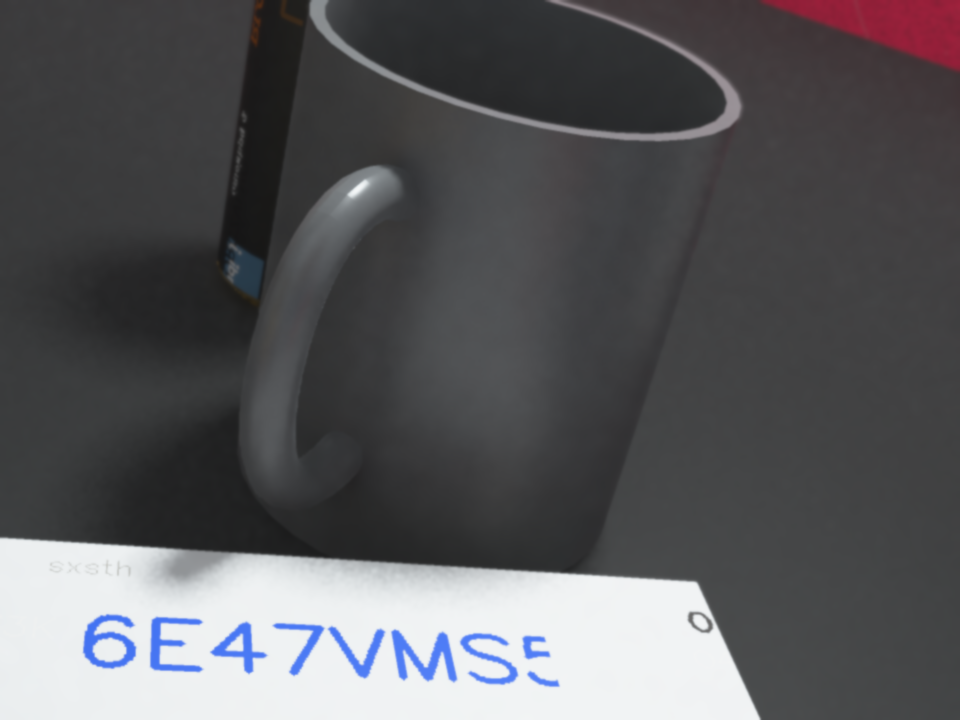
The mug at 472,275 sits 0.260 m from the camera.
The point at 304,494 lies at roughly 0.265 m from the camera.
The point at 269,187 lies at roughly 0.362 m from the camera.
